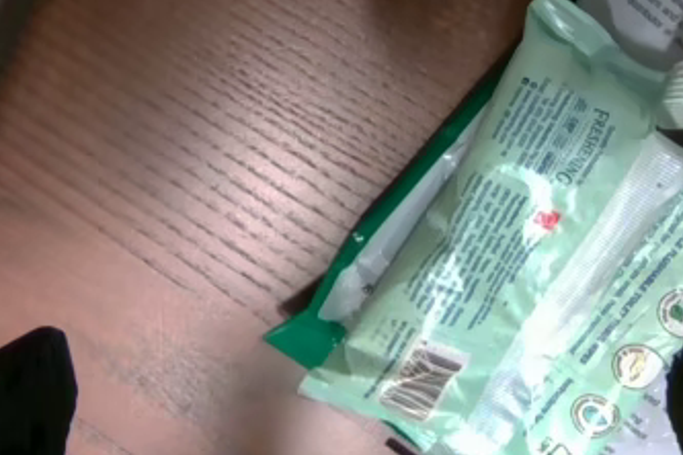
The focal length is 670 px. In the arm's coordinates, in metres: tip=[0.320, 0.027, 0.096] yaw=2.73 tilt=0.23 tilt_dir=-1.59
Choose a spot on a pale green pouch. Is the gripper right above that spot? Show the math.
Pale green pouch: at (595, 232)
Going straight down, the gripper lands at: (395, 157)
Offset right in the image ≈ 0.051 m
Offset up in the image ≈ -0.007 m
Image right, in the arm's axes = (cos(yaw), sin(yaw)) = (cos(2.73), sin(2.73)) = (-0.916, 0.400)
Image up, in the arm's axes = (-sin(yaw), cos(yaw)) = (-0.400, -0.916)
Move = offset right × image right + offset up × image up = 0.051 × (-0.916, 0.400) + (-0.007) × (-0.400, -0.916) = (-0.044, 0.027) m
Target = tip + move = (0.320, 0.027) + (-0.044, 0.027) = (0.276, 0.054) m
Distance to move = √((-0.044)² + 0.027²) = 0.052 m
Lined up (within 0.02 m)? 0.052 ≥ 0.02, so no
